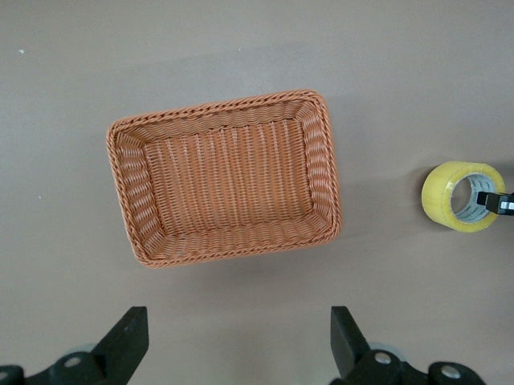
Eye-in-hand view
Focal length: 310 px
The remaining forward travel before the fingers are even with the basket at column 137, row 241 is 0.33 meters.
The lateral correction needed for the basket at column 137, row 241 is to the left.
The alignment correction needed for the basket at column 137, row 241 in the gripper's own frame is 0.19 meters to the left and 0.04 meters down.
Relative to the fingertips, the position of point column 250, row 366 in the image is lower.
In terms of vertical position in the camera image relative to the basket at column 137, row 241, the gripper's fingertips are further down.
